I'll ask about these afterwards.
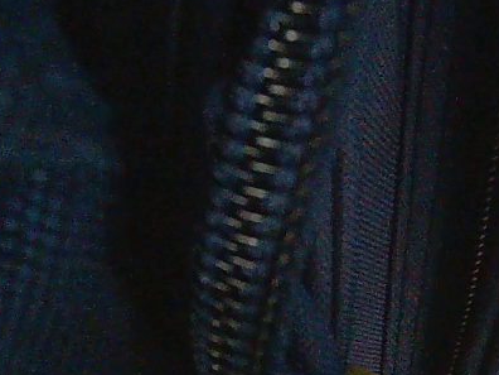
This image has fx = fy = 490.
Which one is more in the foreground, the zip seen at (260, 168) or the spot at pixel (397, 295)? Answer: zip seen at (260, 168)
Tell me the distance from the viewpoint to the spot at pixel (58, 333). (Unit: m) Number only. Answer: 0.059
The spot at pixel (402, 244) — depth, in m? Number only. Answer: 0.092
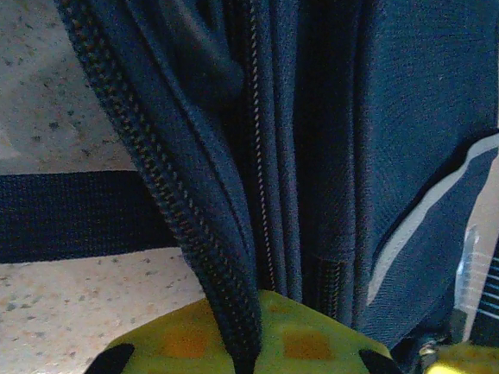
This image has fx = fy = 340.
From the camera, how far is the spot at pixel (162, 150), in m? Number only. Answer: 0.061
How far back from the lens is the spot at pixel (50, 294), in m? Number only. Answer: 0.117
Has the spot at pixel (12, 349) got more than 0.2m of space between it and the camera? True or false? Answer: false
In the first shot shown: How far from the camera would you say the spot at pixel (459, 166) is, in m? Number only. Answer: 0.091
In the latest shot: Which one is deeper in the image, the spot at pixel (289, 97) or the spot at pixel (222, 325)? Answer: spot at pixel (289, 97)
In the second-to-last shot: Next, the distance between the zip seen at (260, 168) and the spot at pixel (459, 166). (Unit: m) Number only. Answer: 0.052
